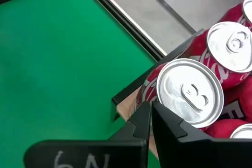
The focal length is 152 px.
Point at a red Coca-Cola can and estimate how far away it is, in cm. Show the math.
Position in the image: (189, 93)
Opposite edges: (162, 69), (221, 112)
Size in the image = sqrt((221 - 162)^2 + (112 - 69)^2) = 73 px
Real size ≈ 5.4 cm
Depth = focal length * real size / size in the image = 152 * 5.4 / 73 = 11.2 cm
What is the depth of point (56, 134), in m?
0.324
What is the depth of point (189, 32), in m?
1.651
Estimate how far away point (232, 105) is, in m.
0.145
